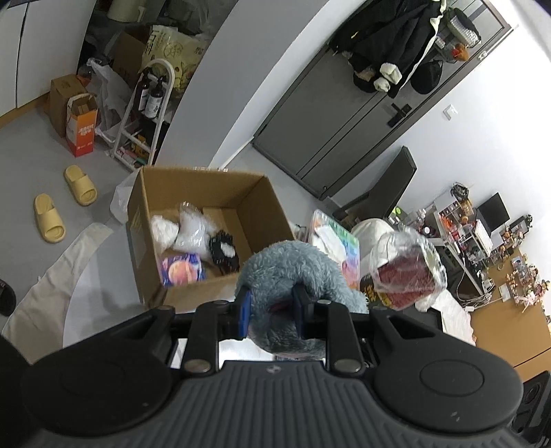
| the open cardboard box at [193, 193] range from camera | 36 cm |
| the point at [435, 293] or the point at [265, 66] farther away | the point at [265, 66] |
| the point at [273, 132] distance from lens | 182 cm |
